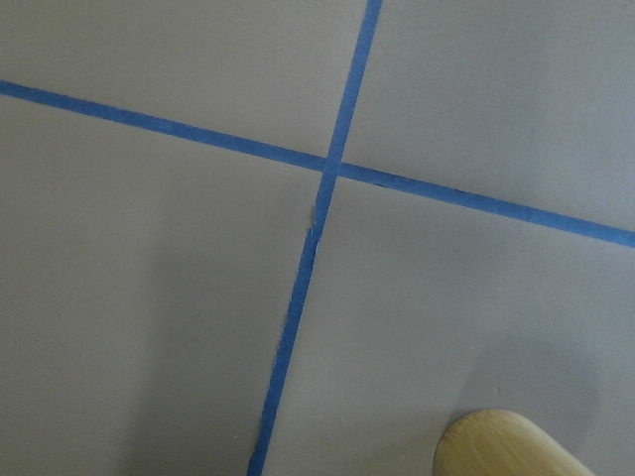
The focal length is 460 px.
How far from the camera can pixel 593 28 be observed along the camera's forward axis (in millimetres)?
316

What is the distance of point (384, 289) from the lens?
0.32 m

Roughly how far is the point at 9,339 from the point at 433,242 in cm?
30.4

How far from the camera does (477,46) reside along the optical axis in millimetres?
318

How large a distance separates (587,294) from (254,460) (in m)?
0.25

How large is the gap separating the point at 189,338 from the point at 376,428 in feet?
0.47

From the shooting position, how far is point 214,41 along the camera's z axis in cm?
32.5

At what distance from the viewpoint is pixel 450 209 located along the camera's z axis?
315mm

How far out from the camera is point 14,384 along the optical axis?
1.052ft

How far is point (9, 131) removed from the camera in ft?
1.07

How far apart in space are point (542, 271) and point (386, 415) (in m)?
0.14

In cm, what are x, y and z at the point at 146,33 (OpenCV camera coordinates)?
(-12.3, -14.5, 32.6)

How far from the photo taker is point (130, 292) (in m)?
0.32

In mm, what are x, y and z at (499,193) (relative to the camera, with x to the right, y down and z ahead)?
(124, -29, 315)

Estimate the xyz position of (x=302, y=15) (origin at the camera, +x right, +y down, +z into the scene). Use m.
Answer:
(-0.012, -0.156, 0.323)

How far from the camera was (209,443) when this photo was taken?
1.034 feet

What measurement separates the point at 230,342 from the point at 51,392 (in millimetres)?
131

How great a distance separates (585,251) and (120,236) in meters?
0.32
